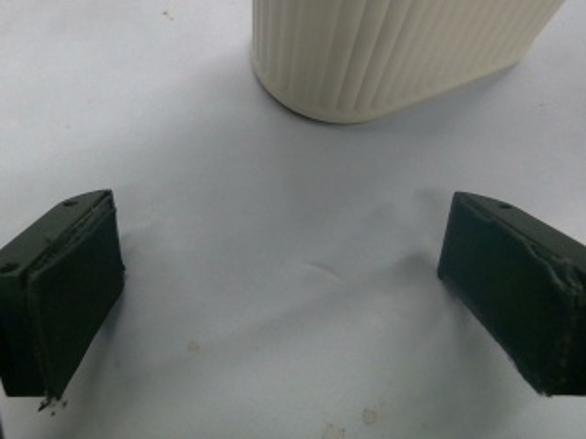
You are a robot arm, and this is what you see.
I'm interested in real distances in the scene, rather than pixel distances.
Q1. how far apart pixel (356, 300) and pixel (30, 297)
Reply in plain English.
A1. Straight line: 72 mm.

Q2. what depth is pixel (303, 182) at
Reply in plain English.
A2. Somewhere near 115 mm.

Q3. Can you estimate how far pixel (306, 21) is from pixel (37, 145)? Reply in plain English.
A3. Roughly 84 mm in a straight line.

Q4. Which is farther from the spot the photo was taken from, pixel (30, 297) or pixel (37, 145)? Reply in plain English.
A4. That's pixel (37, 145).

